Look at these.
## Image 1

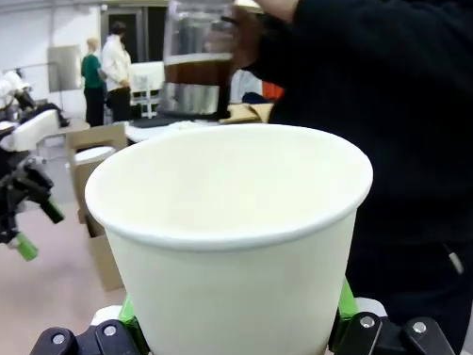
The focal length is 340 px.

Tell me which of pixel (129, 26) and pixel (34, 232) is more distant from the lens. pixel (129, 26)
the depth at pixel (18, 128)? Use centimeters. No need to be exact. 33 centimeters
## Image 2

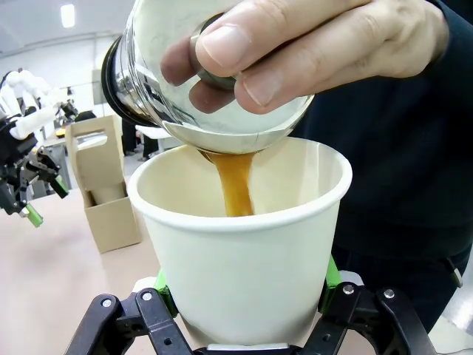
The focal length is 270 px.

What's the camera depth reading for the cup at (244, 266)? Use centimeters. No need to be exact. 8 centimeters
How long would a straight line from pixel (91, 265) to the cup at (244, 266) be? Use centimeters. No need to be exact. 42 centimeters
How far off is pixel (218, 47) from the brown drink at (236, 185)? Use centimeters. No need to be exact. 7 centimeters
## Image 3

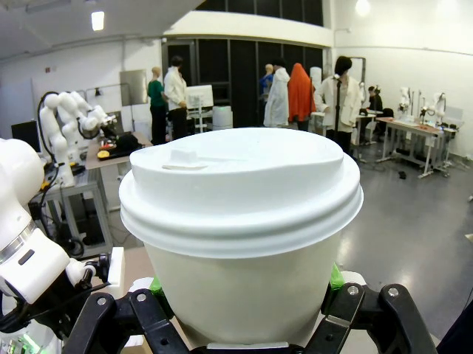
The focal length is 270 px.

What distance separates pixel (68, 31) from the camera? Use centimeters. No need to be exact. 356 centimeters
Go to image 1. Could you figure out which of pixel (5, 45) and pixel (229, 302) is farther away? pixel (5, 45)
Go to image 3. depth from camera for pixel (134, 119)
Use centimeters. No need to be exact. 588 centimeters
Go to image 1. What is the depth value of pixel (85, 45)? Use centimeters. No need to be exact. 547 centimeters
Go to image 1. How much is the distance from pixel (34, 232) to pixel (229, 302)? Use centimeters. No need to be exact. 71 centimeters
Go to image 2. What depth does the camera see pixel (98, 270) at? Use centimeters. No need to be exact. 38 centimeters
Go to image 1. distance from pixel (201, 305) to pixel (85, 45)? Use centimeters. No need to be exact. 650 centimeters
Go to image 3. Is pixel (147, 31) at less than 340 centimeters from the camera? no
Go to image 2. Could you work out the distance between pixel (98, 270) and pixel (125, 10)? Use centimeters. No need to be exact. 486 centimeters
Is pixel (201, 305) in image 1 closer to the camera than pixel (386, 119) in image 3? yes
